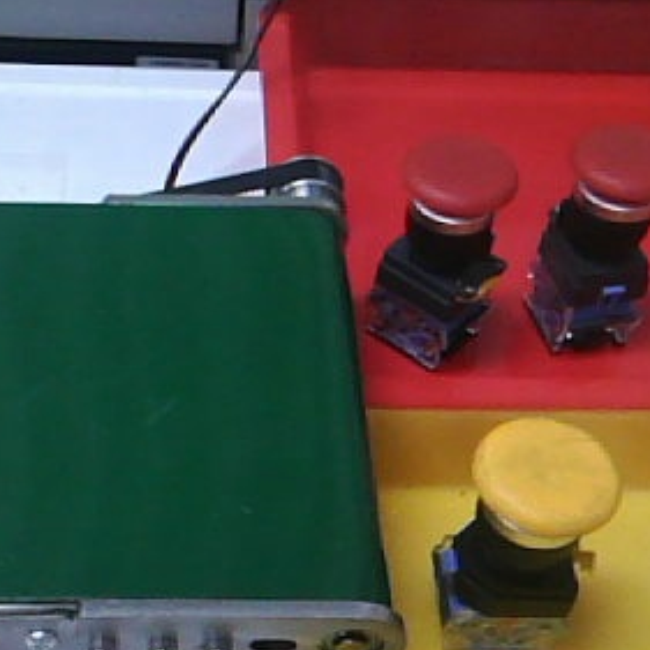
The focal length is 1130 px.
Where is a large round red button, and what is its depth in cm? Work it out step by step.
Pixel: (461, 176)
Edge pixels: (405, 178), (516, 178)
Apparent span = 516 - 405 = 111 px
Actual span ≈ 3.6 cm
Depth = focal length × actual span / apparent span = 1130 × 3.6 / 111 = 36.6 cm
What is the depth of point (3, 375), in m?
0.32
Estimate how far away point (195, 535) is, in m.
0.29
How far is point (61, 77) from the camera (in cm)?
53.2
